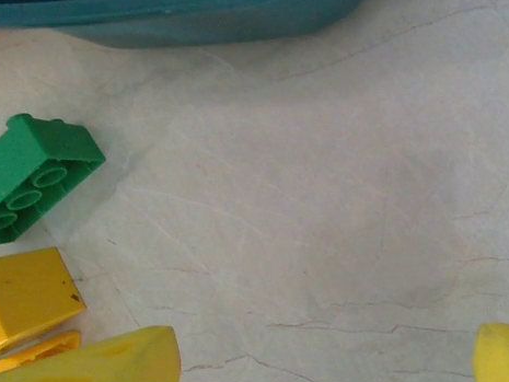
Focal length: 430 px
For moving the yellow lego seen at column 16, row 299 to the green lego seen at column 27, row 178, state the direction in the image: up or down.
up

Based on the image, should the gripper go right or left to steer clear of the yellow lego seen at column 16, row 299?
right

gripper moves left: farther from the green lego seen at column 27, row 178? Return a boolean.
false

